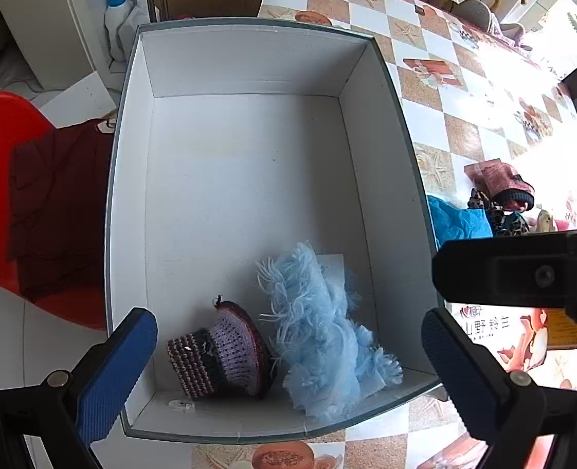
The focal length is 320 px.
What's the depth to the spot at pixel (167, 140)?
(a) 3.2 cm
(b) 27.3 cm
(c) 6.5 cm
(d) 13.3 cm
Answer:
(b) 27.3 cm
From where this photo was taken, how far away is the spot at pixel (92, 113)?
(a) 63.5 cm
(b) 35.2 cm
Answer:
(a) 63.5 cm
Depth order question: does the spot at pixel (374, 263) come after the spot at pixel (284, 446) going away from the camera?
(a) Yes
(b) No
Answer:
(a) Yes
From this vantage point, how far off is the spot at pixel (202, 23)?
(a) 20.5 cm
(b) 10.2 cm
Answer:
(a) 20.5 cm
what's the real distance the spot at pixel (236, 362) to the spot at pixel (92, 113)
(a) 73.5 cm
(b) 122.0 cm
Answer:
(a) 73.5 cm
